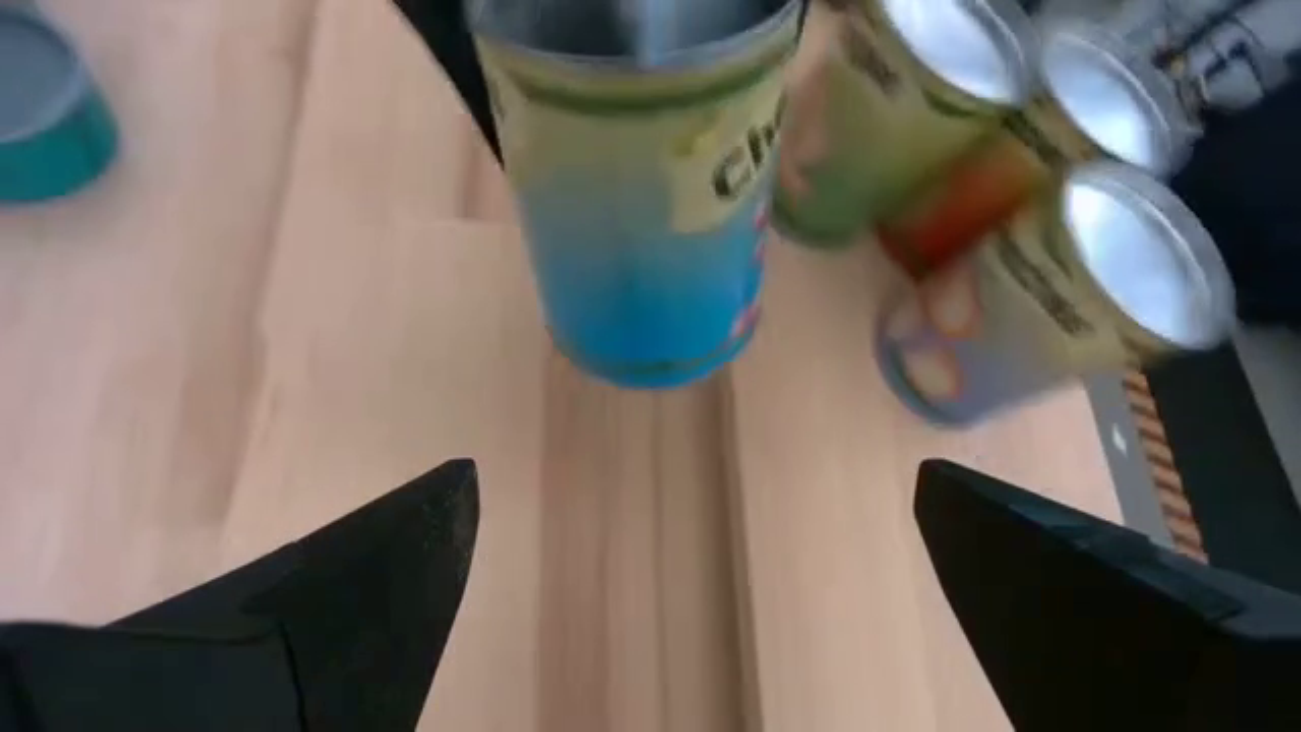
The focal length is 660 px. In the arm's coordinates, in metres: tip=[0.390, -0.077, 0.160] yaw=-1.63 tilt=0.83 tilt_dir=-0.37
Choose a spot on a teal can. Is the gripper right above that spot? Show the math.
Teal can: at (55, 118)
Where the gripper would land: (534, 587)
Error right in the image ≈ -0.184 m
Error up in the image ≈ 0.144 m
Image right, in the arm's axes = (cos(yaw), sin(yaw)) = (cos(-1.63), sin(-1.63)) = (-0.059, -0.998)
Image up, in the arm's axes = (-sin(yaw), cos(yaw)) = (0.998, -0.059)
Move = error right · image right + error up · image up = -0.184 · (-0.059, -0.998) + 0.144 · (0.998, -0.059) = (0.155, 0.175) m
Goal = tip + move = (0.390, -0.077) + (0.155, 0.175) = (0.545, 0.098) m
Length of the move = √(0.155² + 0.175²) = 0.234 m
Lined up (within 0.02 m)? 0.234 ≥ 0.02, so no
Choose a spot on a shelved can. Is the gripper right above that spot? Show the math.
Shelved can: at (1104, 112)
Where the gripper would land: (534, 587)
Error right in the image ≈ 0.167 m
Error up in the image ≈ 0.153 m
Image right, in the arm's axes = (cos(yaw), sin(yaw)) = (cos(-1.63), sin(-1.63)) = (-0.059, -0.998)
Image up, in the arm's axes = (-sin(yaw), cos(yaw)) = (0.998, -0.059)
Move = error right · image right + error up · image up = 0.167 · (-0.059, -0.998) + 0.153 · (0.998, -0.059) = (0.143, -0.176) m
Goal = tip + move = (0.390, -0.077) + (0.143, -0.176) = (0.533, -0.253) m
Length of the move = √(0.143² + (-0.176)²) = 0.227 m
Lined up (within 0.02 m)? 0.227 ≥ 0.02, so no
